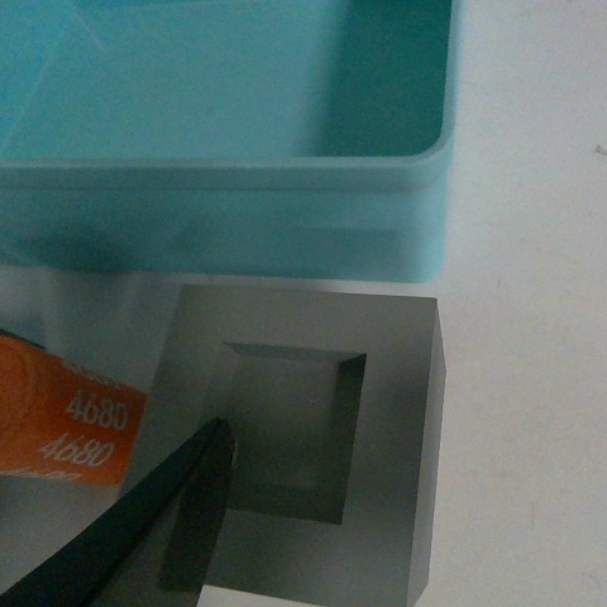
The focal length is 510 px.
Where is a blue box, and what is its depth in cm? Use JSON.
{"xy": [266, 138], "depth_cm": 30.0}
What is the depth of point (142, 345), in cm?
26.3
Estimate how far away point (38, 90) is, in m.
0.349
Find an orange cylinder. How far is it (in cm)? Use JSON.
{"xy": [47, 417], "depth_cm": 17.6}
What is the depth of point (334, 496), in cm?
14.7
